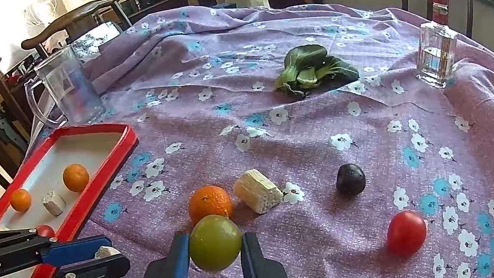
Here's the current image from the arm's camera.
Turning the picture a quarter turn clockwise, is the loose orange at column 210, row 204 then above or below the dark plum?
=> above
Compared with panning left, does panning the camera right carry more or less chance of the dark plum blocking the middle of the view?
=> more
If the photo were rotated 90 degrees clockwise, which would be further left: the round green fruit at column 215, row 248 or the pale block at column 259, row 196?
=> the round green fruit
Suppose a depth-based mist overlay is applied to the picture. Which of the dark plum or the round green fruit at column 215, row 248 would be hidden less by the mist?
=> the round green fruit
